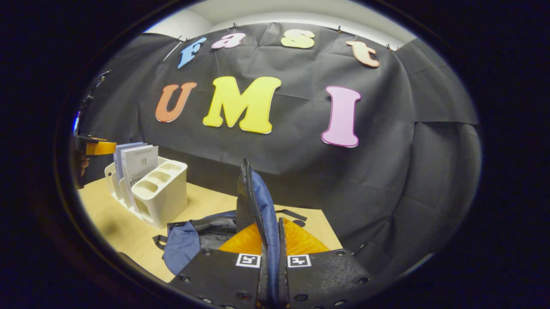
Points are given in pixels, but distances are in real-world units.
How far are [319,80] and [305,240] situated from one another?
0.666m

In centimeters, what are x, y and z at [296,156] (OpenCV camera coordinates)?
(9.5, -5.1, 55.1)

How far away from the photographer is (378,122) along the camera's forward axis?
45.7 cm

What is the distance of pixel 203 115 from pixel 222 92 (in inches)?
6.43

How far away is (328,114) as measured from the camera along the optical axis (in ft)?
1.626

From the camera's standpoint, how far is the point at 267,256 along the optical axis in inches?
2.94

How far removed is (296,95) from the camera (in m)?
0.521

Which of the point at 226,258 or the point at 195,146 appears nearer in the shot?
the point at 226,258

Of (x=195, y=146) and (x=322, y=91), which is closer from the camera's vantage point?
(x=322, y=91)

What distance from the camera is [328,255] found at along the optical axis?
64 mm

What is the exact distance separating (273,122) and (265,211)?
0.502 m

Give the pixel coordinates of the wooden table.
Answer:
(120, 219)

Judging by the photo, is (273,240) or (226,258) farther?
(273,240)

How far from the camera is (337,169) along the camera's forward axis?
1.767 ft

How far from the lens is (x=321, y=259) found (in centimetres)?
6.1

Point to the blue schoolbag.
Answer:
[258,201]

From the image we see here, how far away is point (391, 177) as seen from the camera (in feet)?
1.574

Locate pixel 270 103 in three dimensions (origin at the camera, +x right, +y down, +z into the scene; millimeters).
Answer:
(-7, -309, 545)

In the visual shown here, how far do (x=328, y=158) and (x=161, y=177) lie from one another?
0.615m
